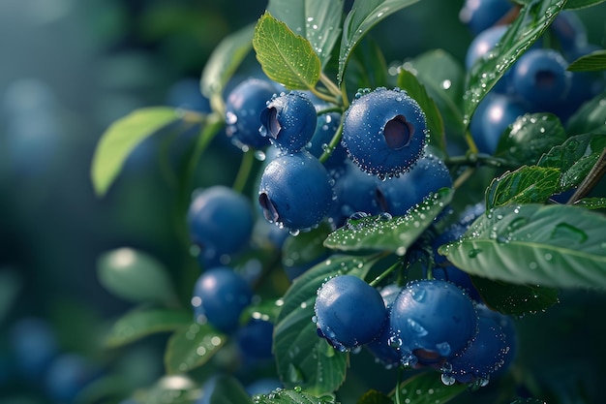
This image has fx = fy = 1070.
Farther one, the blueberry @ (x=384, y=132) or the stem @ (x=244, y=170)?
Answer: the stem
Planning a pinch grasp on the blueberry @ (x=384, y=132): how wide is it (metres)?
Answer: 0.015 m
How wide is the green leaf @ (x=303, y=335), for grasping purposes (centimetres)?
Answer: 1.4 cm
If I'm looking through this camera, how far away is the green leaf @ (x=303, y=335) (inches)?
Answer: 7.9 in
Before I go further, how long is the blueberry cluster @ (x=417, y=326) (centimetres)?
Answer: 3.4 cm
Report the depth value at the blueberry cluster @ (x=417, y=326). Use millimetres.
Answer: 175 mm
